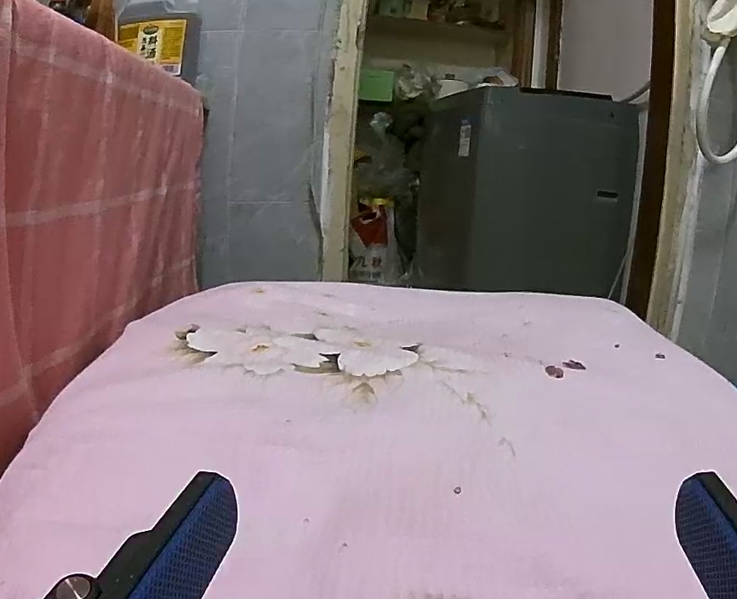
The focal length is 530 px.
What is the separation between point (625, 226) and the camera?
134.3 centimetres

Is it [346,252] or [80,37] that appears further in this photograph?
[346,252]

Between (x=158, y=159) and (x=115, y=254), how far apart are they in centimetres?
15.6

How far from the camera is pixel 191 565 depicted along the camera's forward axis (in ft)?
0.29

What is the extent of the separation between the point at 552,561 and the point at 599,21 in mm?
1880

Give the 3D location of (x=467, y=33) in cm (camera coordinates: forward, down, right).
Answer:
(203.3, -116.1, 39.1)

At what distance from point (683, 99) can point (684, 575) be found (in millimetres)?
1076

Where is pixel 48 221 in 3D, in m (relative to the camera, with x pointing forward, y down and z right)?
(0.315, -0.056, -0.228)

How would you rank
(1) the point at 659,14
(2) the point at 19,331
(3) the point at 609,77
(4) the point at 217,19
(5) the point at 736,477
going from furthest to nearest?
1. (3) the point at 609,77
2. (1) the point at 659,14
3. (4) the point at 217,19
4. (2) the point at 19,331
5. (5) the point at 736,477

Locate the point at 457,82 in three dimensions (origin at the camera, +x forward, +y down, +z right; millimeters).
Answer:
(2061, -926, 351)

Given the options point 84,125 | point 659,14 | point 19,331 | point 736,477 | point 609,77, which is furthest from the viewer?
point 609,77

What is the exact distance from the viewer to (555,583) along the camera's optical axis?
0.15 meters

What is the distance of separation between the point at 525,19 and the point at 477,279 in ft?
4.48

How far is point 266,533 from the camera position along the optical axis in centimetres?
17.5

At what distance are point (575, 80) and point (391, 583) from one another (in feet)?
6.45

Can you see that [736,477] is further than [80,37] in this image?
No

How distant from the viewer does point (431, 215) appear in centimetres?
159.4

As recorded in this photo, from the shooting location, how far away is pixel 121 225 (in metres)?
0.46

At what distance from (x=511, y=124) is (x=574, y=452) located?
114.9 centimetres

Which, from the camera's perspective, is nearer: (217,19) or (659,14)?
(217,19)

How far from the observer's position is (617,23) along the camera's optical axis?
4.583 feet

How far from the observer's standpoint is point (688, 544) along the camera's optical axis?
89 mm

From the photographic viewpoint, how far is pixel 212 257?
0.87 meters
